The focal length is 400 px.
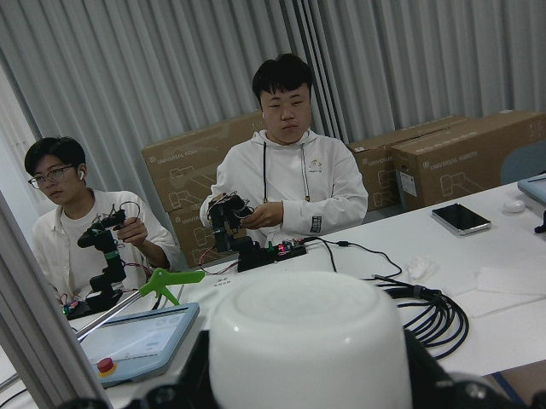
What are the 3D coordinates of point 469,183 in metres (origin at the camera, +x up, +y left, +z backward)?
(0.139, -1.291, -2.629)

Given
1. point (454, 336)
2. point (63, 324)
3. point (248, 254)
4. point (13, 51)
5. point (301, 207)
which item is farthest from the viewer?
point (13, 51)

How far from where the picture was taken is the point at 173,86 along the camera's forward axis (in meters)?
3.16

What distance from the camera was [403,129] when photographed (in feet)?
10.87

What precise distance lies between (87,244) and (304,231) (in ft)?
2.08

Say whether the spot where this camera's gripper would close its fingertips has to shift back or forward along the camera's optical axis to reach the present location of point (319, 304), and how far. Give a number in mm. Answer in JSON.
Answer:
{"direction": "back", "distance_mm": 44}

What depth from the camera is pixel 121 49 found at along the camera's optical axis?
306.0 centimetres

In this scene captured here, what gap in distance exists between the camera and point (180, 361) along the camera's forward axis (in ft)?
2.61

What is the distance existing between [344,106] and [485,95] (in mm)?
1199

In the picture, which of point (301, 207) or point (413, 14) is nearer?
point (301, 207)

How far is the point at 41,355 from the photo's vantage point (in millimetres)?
412

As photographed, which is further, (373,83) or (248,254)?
(373,83)

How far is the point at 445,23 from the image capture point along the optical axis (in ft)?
10.31

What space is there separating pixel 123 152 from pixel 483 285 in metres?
3.06

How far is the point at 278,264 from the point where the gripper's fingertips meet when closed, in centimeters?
91.9

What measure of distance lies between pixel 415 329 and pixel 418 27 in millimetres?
3074

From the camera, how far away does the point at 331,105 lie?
3.28 meters

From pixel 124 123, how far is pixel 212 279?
2.50m

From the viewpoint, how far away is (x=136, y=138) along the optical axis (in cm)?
324.5

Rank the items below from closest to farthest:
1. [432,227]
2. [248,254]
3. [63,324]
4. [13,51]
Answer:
[63,324] < [432,227] < [248,254] < [13,51]

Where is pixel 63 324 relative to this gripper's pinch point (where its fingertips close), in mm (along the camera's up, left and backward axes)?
(-70, 236, -261)

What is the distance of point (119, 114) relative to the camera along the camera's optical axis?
10.462 ft

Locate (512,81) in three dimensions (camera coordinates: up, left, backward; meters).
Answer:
(1.034, -1.988, -3.309)

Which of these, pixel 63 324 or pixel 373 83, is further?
pixel 373 83

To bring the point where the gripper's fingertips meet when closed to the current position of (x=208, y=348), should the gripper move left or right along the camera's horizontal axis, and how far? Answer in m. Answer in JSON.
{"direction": "left", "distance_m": 0.034}

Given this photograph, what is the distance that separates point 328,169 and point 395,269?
590mm

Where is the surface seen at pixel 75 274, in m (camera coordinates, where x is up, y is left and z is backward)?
(-0.271, 0.769, -1.530)
